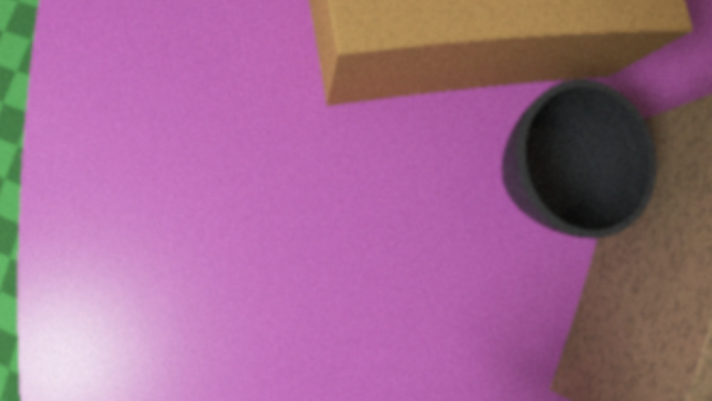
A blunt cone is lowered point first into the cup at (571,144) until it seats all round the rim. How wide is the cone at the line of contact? Around 0.05 m.
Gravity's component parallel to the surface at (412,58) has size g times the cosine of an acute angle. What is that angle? Around 0 deg.
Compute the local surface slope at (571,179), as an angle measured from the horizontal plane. Around 0 deg.
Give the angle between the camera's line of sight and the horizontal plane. Around 83 deg.
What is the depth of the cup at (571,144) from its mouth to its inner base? Around 0.03 m.
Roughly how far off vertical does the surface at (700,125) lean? Around 0 deg.
